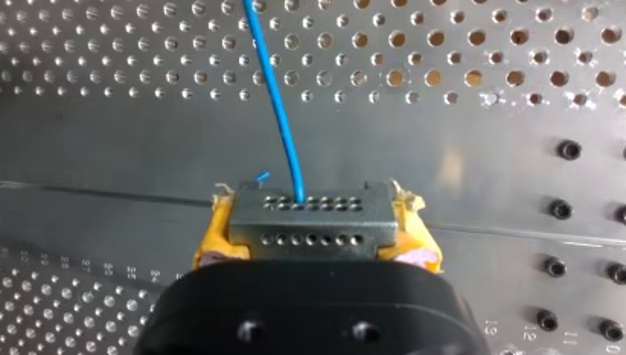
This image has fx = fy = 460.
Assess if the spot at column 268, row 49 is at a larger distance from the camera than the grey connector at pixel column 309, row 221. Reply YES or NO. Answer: YES
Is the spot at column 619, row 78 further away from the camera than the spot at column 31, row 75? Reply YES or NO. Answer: NO
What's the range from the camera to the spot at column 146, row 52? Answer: ~30.1 centimetres
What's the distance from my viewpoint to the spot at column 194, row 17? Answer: ~28.8 centimetres
